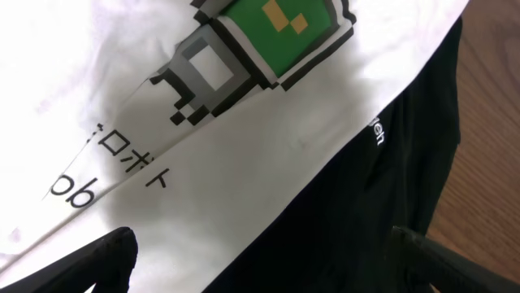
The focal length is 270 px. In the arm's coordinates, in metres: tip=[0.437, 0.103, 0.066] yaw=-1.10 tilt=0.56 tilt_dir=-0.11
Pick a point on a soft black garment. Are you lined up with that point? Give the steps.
Soft black garment: pixel (318, 252)
Where the gripper would land: (227, 206)
Offset right in the image ≈ 0.059 m
Offset up in the image ≈ -0.034 m
Image right, in the arm's axes = (cos(yaw), sin(yaw)) = (cos(-1.10), sin(-1.10)) = (0.454, -0.891)
Image up, in the arm's axes = (-sin(yaw), cos(yaw)) = (0.891, 0.454)
Move = offset right × image right + offset up × image up = 0.059 × (0.454, -0.891) + (-0.034) × (0.891, 0.454) = (-0.004, -0.068) m
Goal = tip + move = (0.437, 0.103) + (-0.004, -0.068) = (0.433, 0.035) m
Length of the move = √((-0.004)² + (-0.068)²) = 0.068 m
Lined up (within 0.02 m)? 0.068 ≥ 0.02, so no
